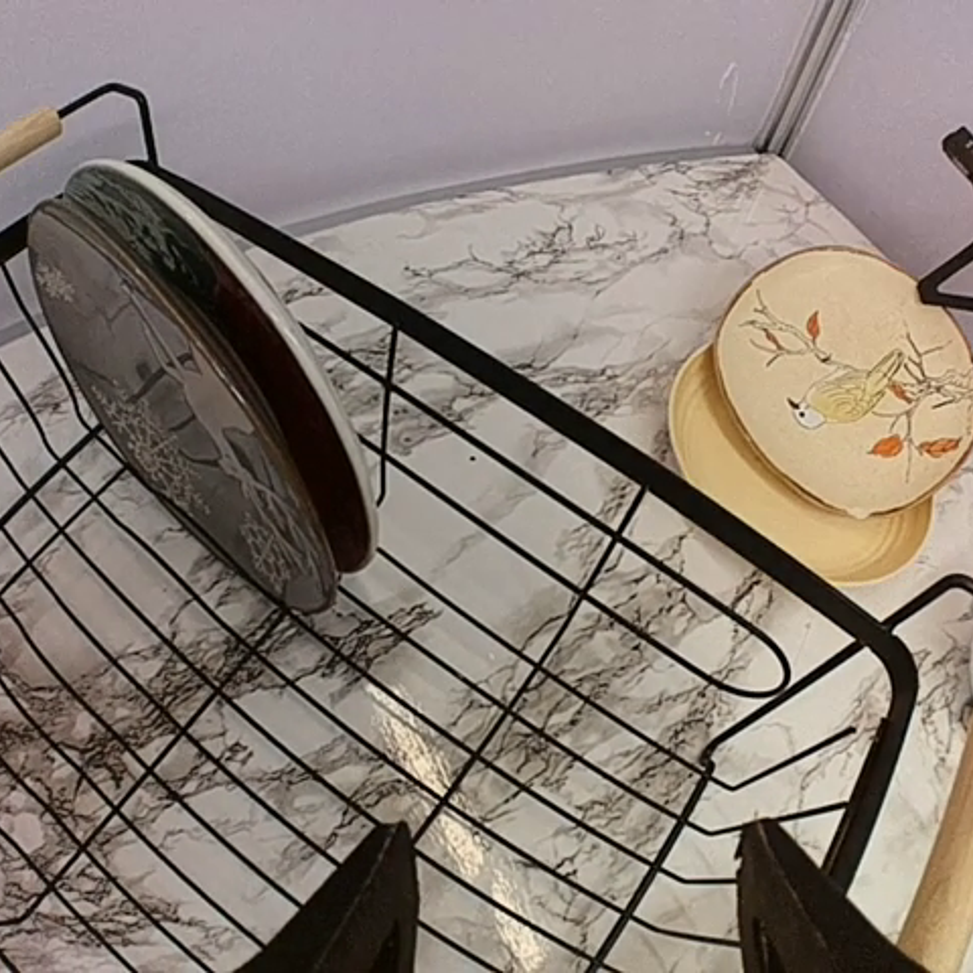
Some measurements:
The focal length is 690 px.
Query: The plate seen at 852,384 would end up on which side, right or left, if the picture were turned through 180°?
Result: left
Query: To move the dish rack seen at 27,749 toward the middle of the image, do I slide it left or right?
Result: right
